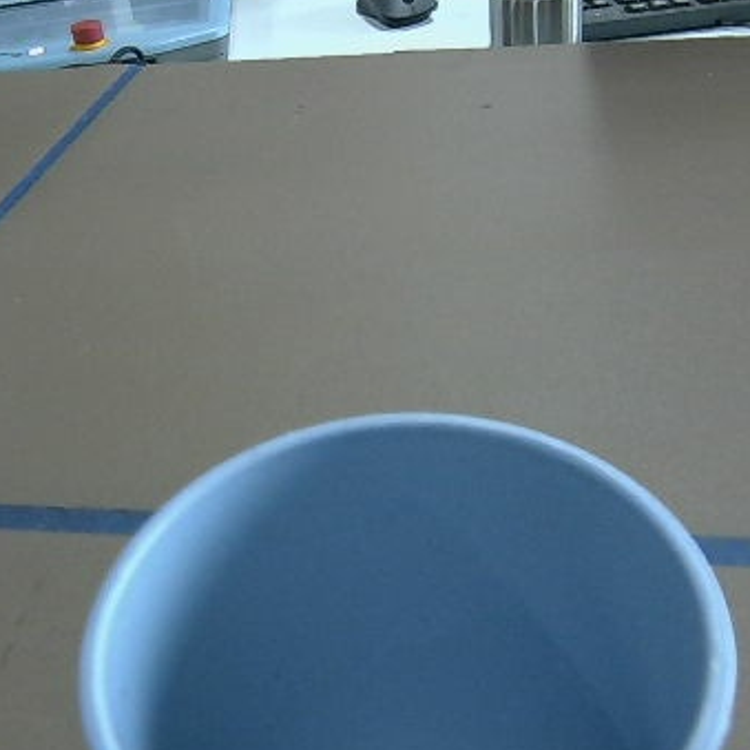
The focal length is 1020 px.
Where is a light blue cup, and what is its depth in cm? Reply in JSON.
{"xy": [405, 649], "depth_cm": 17.8}
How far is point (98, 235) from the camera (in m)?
0.462
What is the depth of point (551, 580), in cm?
16.0
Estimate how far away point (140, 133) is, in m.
0.558
